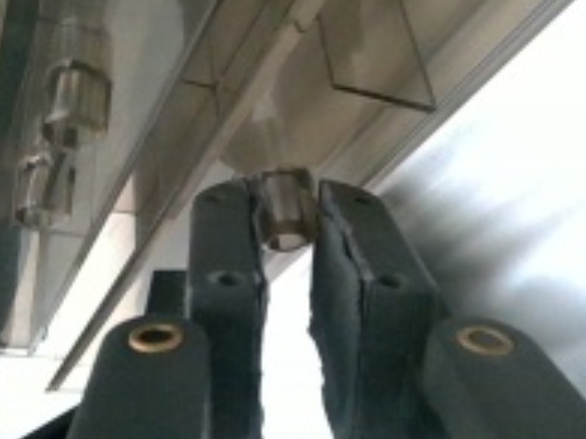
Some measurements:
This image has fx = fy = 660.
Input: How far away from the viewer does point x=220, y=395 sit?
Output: 7.6 cm
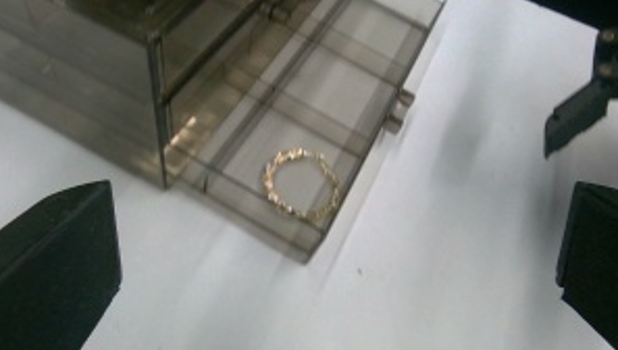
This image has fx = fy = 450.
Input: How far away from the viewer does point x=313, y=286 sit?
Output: 22.8 cm
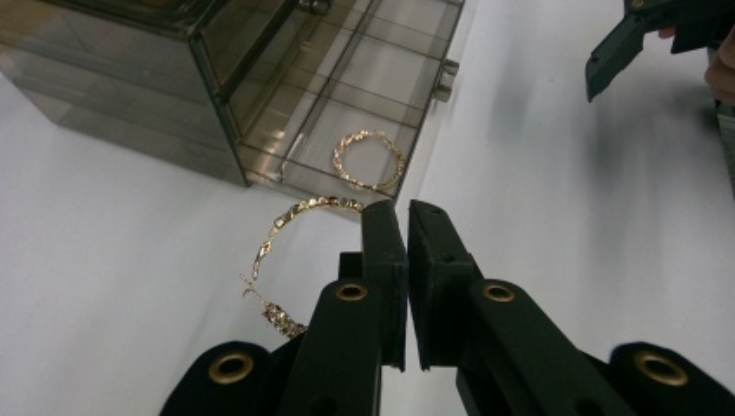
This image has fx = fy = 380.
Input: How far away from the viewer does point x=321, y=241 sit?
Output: 21.0 cm
